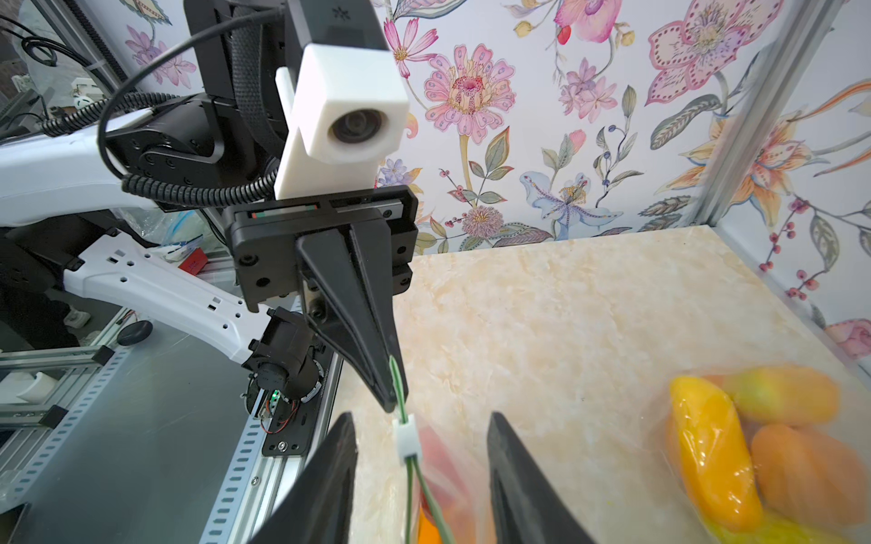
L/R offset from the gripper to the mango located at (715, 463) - Right: 9.7 in.
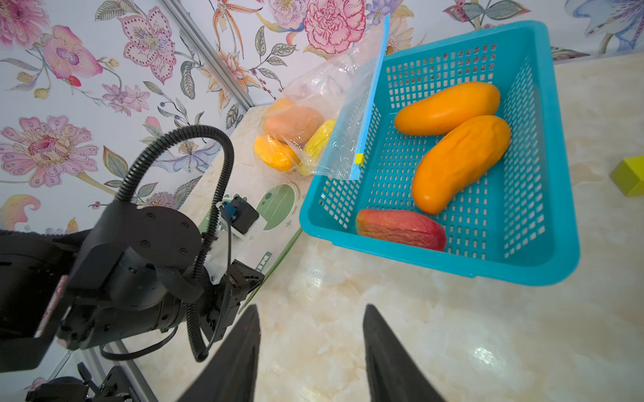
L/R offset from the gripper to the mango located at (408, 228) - Right: 4.7 in.
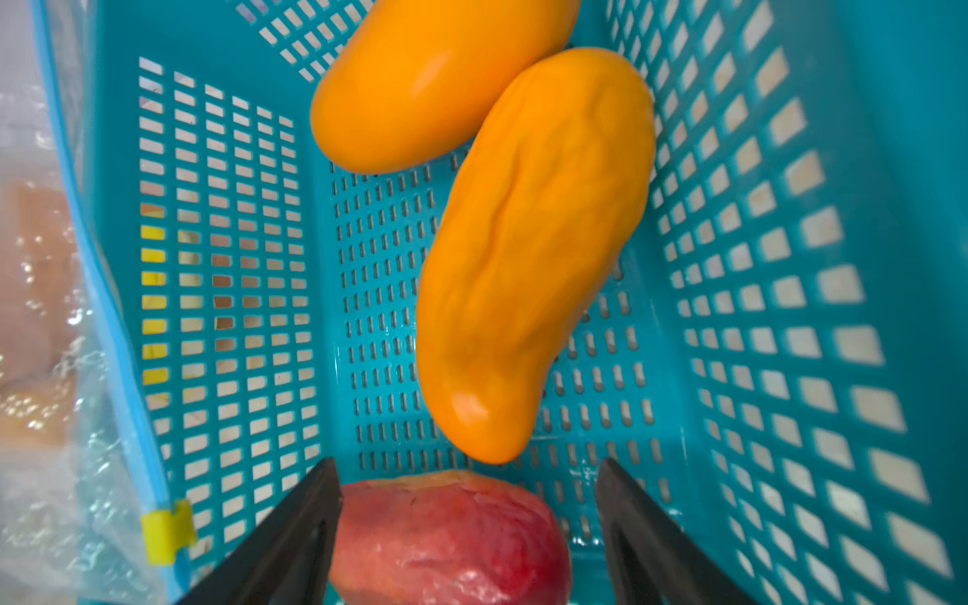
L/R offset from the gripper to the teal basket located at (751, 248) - Right: 3.2 in.
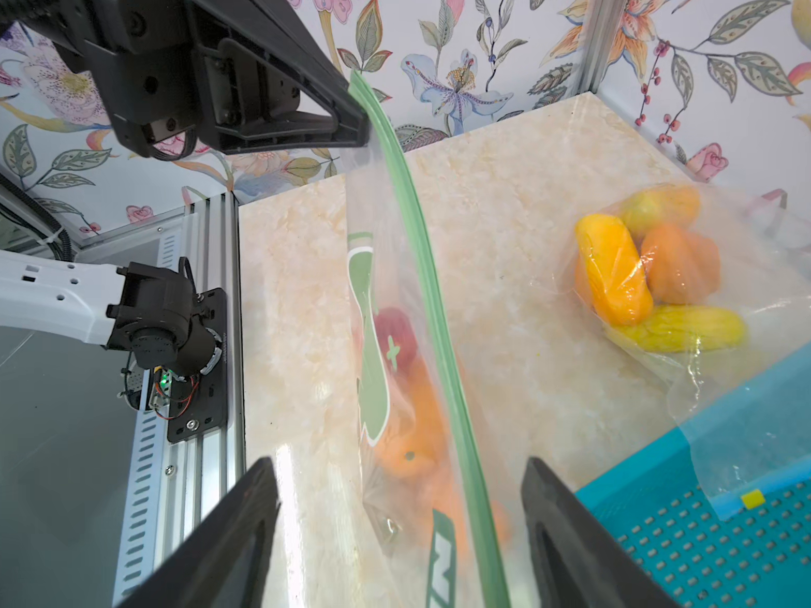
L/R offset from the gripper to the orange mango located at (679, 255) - Right: 9.8 in.
